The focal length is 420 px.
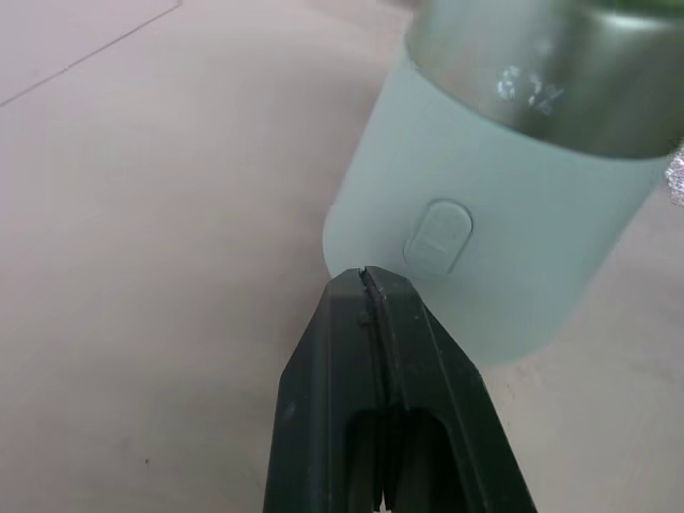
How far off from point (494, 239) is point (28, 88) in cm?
25.4

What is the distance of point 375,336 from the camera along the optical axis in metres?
0.068

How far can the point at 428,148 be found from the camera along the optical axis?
9.0cm

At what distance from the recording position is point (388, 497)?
0.216ft

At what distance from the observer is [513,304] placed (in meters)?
0.097

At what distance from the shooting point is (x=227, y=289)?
0.155 m

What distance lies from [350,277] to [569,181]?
50mm

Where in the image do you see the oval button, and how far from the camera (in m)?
(439, 237), 0.089 m

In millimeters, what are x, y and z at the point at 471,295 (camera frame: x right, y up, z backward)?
(29, -9, -96)

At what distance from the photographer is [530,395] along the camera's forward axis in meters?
0.149

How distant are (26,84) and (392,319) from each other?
255 mm

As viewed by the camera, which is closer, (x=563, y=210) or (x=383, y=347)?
(x=383, y=347)

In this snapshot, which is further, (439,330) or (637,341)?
(637,341)

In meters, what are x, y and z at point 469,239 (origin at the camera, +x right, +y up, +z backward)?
(0.027, 0.003, -0.089)

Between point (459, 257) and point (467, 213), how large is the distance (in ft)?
0.033

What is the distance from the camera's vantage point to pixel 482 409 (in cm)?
6.0

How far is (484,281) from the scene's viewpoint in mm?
93
